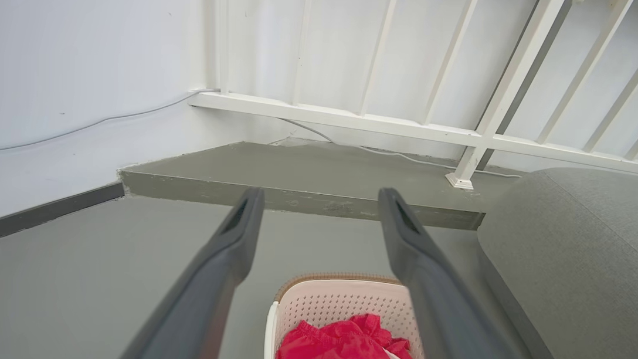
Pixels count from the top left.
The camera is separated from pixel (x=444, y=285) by 6.8 centimetres.
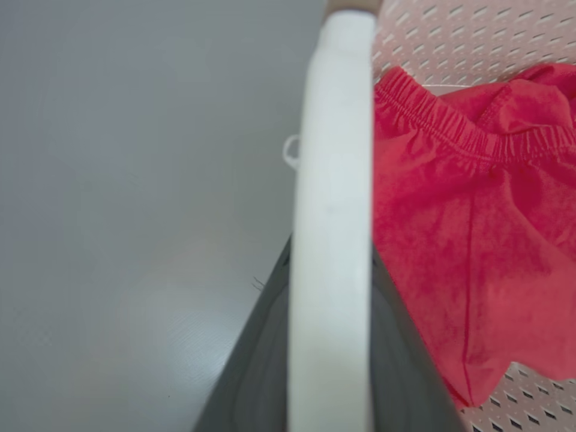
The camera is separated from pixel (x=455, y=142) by 12.5 centimetres.
